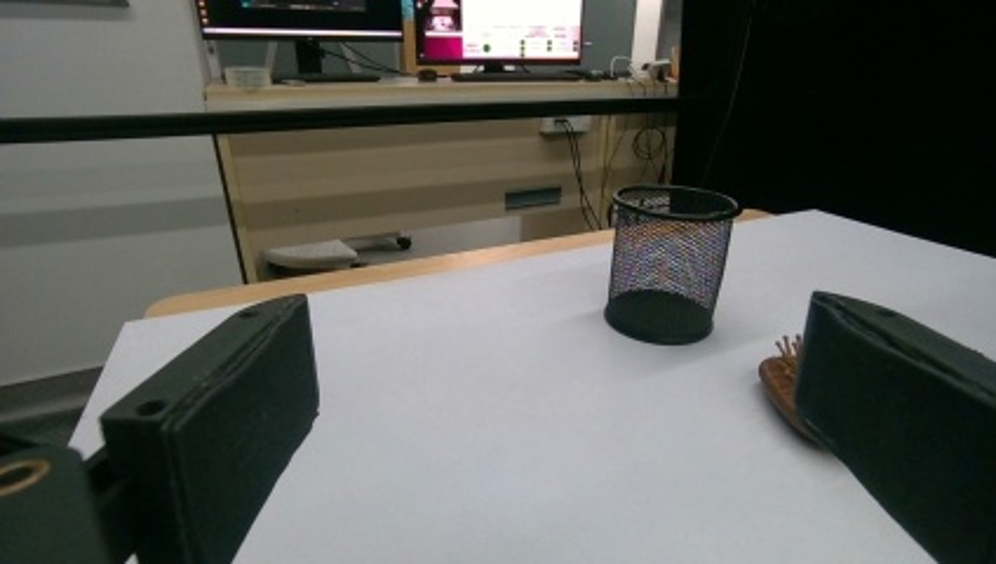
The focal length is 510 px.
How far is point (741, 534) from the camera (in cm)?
22.3
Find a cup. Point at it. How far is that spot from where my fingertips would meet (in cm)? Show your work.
Where the fingertips would meet: pixel (542, 315), depth ≈ 11.4 cm
Cup: pixel (673, 219), depth ≈ 33.4 cm
Ahead = object depth - fingertip depth = 33.4 - 11.4 = 22.0 cm
Right of the fingertips ≈ 10.4 cm
Down from the fingertips ≈ -4.8 cm
Straight-line distance = √(ahead² + right² + down²) = √(22.0² + 10.4² + (-4.8)²) = 24.8 cm
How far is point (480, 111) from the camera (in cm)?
119.5
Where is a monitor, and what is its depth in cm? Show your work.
Position in the image: (492, 34)
Edge pixels: (416, 36), (581, 36)
Apparent size = 581 - 416 = 165 px
Physical size ≈ 59.0 cm
Depth = focal length · physical size / apparent size = 510 · 59.0 / 165 = 182.4 cm
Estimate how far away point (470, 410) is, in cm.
30.3
